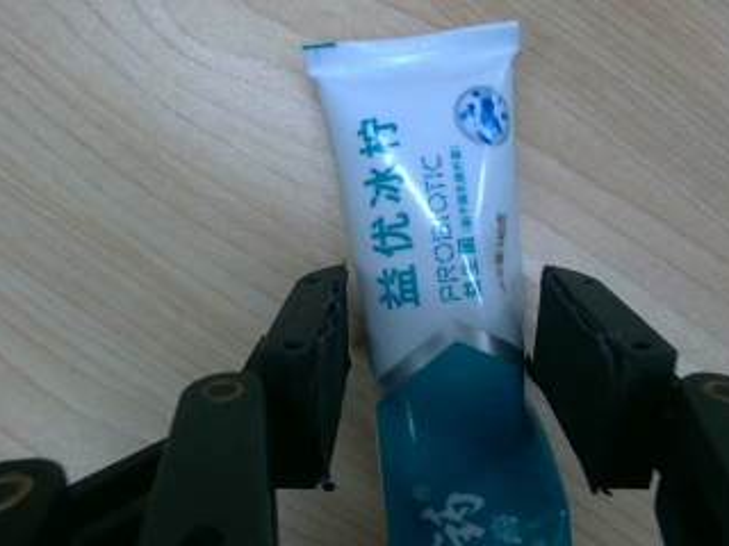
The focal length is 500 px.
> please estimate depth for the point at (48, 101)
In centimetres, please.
12.0 centimetres.
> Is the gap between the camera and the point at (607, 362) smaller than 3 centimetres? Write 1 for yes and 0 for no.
0
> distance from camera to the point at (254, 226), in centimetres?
11.7 centimetres.
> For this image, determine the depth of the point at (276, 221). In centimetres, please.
11.7 centimetres.
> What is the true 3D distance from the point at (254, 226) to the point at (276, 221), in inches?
0.2 inches.
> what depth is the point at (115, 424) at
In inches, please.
4.6 inches.
